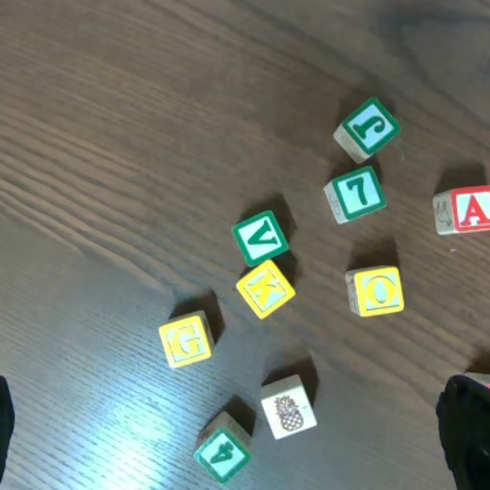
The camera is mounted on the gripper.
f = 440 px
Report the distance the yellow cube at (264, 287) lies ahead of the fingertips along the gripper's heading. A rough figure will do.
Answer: 19 centimetres
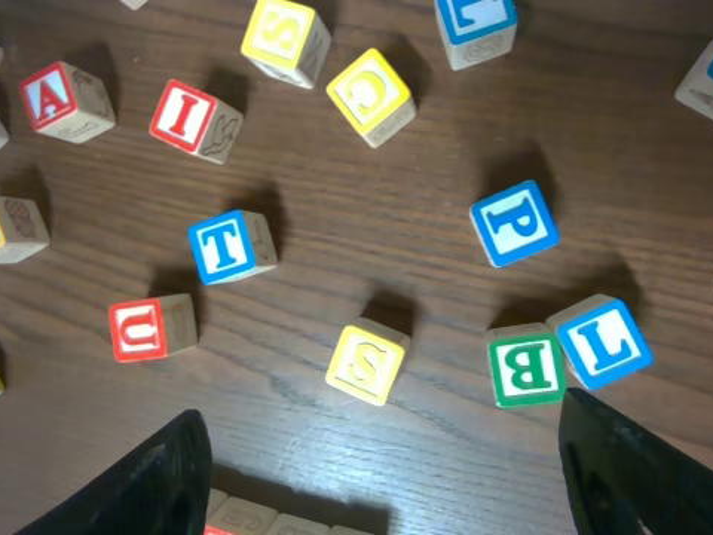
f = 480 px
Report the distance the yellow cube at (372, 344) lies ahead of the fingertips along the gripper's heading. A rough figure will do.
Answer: 11 centimetres
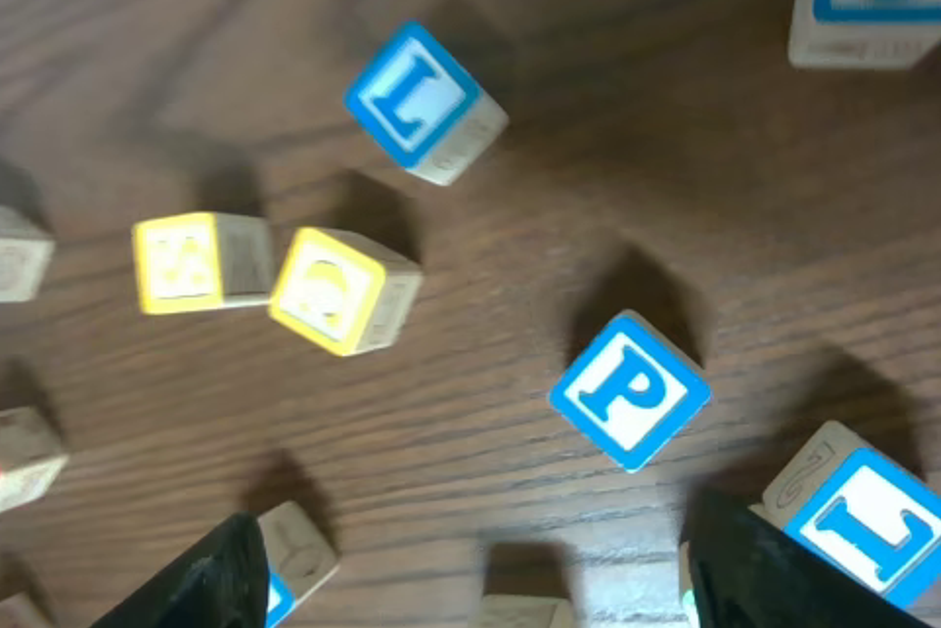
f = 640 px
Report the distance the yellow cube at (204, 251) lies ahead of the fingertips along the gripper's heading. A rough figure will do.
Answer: 12 centimetres
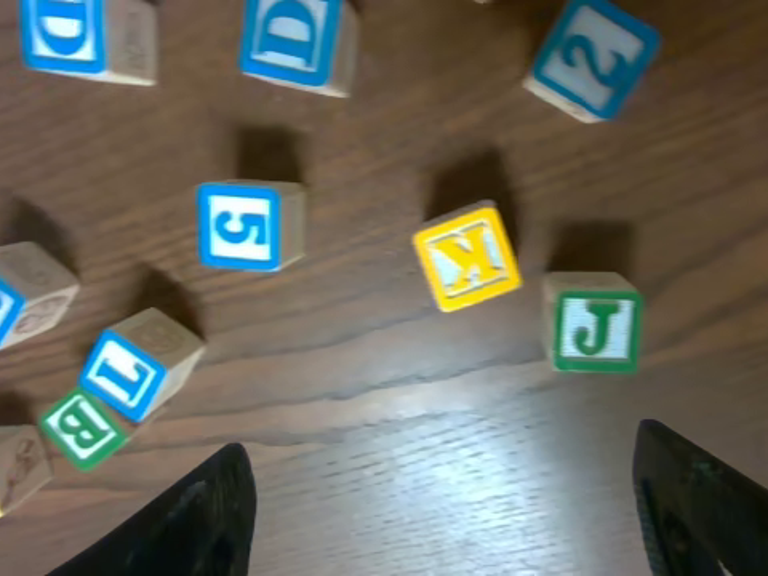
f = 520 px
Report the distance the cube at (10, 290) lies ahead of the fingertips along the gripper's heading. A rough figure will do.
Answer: 11 centimetres
